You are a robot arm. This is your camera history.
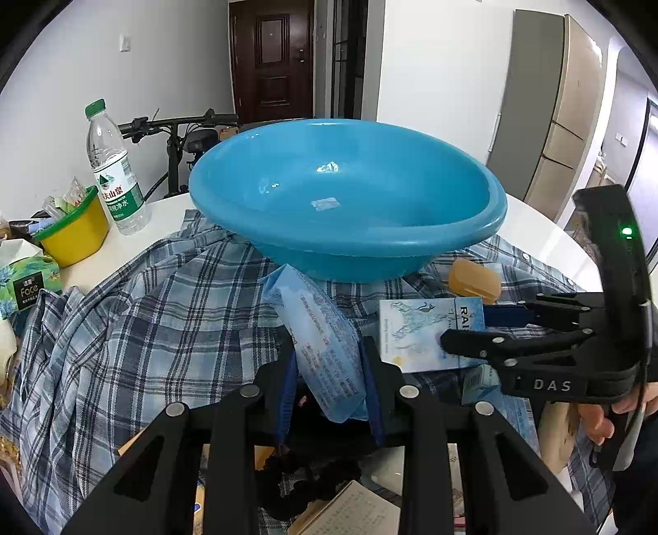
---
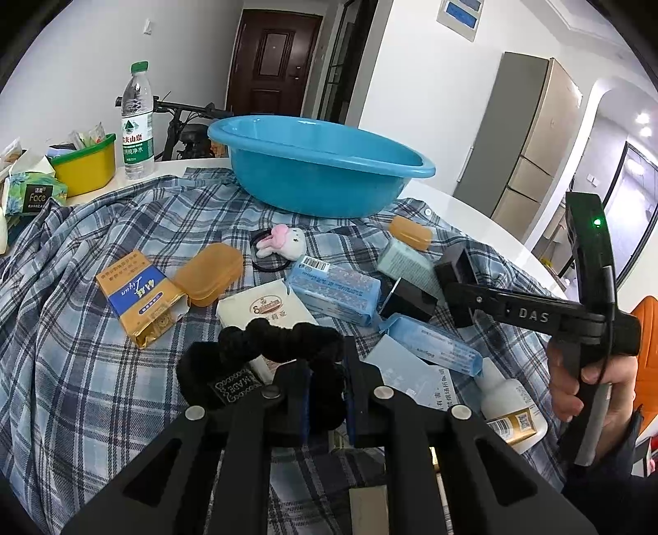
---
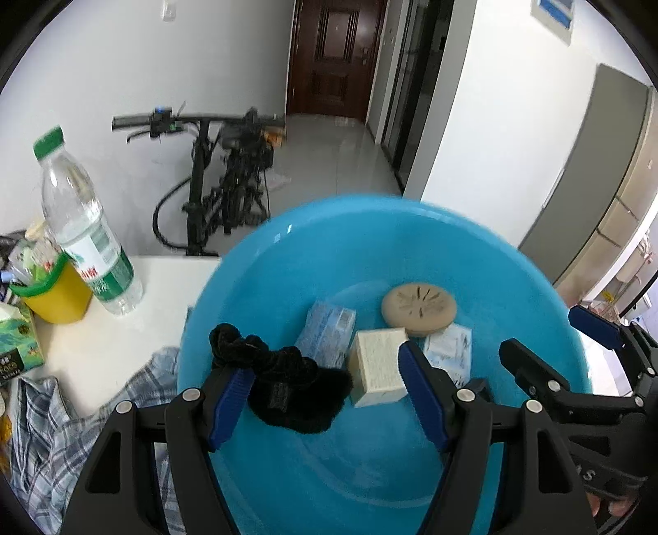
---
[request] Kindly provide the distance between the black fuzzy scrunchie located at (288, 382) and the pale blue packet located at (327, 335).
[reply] 0.113 m
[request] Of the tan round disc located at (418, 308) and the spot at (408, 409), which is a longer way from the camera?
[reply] the tan round disc located at (418, 308)
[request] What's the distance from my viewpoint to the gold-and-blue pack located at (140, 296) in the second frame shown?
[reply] 0.157 m
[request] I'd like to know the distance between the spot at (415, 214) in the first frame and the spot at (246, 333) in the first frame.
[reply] 0.266 m
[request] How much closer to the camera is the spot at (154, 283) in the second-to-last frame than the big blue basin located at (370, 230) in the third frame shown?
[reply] 0.082 m
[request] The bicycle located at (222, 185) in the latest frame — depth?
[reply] 0.894 m
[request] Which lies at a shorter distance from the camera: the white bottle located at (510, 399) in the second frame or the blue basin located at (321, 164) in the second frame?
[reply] the white bottle
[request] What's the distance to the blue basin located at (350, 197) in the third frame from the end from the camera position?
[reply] 0.359 m
